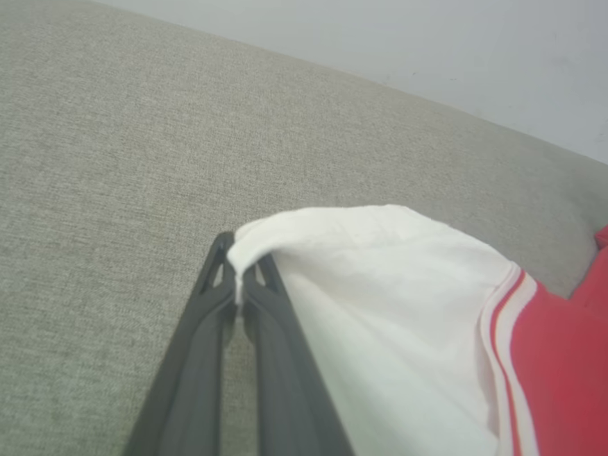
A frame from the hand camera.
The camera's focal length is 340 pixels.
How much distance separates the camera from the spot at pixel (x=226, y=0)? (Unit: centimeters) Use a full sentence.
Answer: The camera is separated from the spot at pixel (x=226, y=0) by 48.4 cm.
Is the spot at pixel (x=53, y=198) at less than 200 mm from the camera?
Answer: yes
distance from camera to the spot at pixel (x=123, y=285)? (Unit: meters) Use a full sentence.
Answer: The estimated depth of the spot at pixel (x=123, y=285) from the camera is 0.138 m.
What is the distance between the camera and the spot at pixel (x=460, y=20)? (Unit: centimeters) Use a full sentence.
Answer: Along the camera's viewing axis, the spot at pixel (x=460, y=20) is 54.9 cm out.
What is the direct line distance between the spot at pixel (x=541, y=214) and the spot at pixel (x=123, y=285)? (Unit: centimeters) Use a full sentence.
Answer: The spot at pixel (x=541, y=214) and the spot at pixel (x=123, y=285) are 31.1 cm apart.
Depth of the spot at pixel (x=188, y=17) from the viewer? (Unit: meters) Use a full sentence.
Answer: The spot at pixel (x=188, y=17) lies at roughly 0.492 m from the camera.
